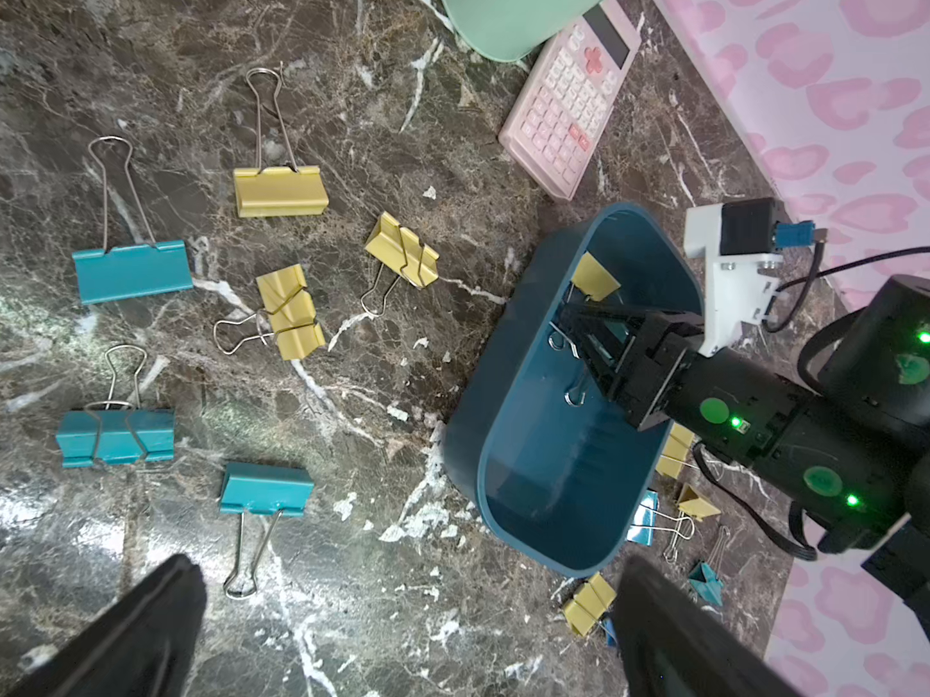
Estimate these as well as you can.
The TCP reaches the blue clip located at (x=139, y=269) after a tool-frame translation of 13.7 cm to the left, 1.6 cm up and 15.0 cm forward.
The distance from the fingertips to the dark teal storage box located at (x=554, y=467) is 32.1 cm.
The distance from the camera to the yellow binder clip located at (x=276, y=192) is 25.2 cm.
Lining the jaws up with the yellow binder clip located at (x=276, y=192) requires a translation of 7.6 cm to the left and 4.4 cm up.
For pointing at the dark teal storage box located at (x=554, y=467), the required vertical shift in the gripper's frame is down.
